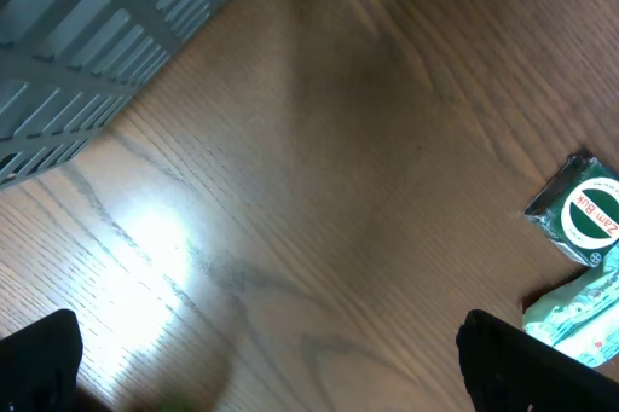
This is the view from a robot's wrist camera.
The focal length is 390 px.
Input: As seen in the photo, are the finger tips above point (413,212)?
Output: no
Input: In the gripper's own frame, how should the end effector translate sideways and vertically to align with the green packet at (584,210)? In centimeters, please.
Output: right 24.4 / down 6.9
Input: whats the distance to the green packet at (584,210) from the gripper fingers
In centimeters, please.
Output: 31.8
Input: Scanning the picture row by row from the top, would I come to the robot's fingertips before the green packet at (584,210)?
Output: no
